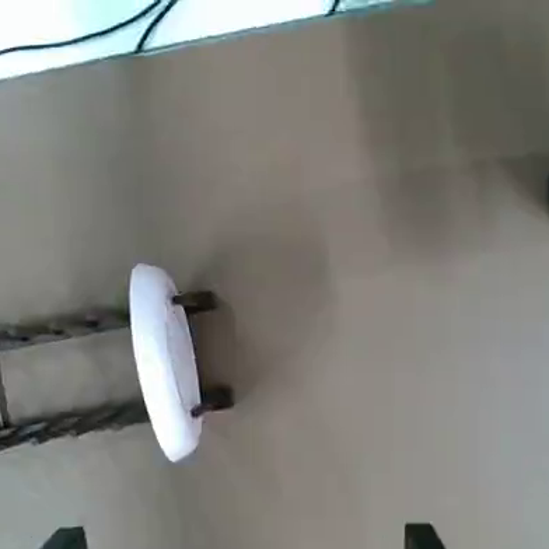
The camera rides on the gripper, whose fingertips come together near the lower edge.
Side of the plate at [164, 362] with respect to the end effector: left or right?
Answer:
left
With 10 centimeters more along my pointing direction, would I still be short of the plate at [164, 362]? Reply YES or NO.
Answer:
YES
